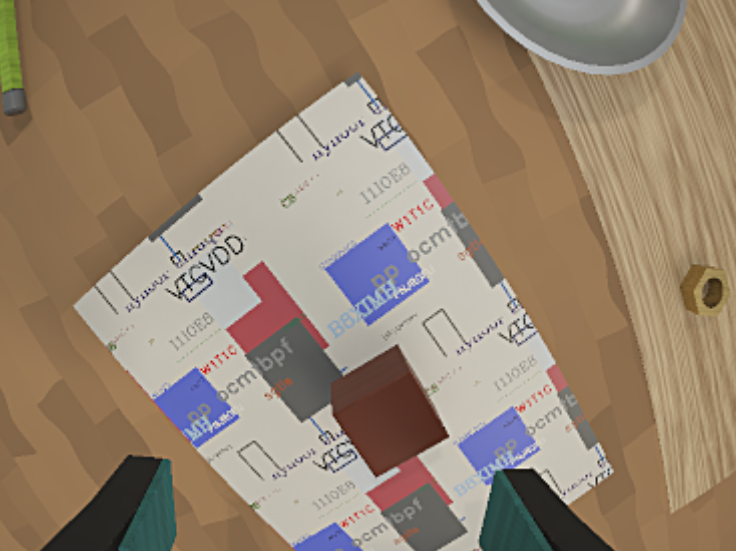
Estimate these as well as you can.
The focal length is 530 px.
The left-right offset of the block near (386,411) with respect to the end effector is 1.7 cm to the right.
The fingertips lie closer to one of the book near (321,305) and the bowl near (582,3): the book.
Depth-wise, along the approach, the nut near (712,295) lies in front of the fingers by 5.9 cm.
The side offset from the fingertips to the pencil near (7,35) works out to 11.6 cm to the left.
